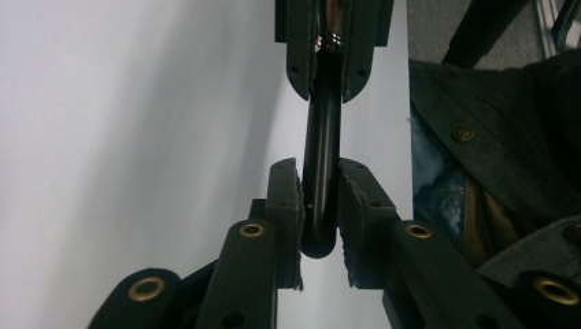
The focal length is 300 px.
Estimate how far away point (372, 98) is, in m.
0.20
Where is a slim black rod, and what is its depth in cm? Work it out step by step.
Location: (324, 128)
Edges: (317, 257), (325, 51)
Span in pixels = √((325 - 317)² + (257 - 51)²) = 206 px
True span ≈ 6.3 cm
Depth = focal length × true span / span in pixels = 300 × 6.3 / 206 = 9.2 cm
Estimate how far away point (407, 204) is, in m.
0.18
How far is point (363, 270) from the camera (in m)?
0.08
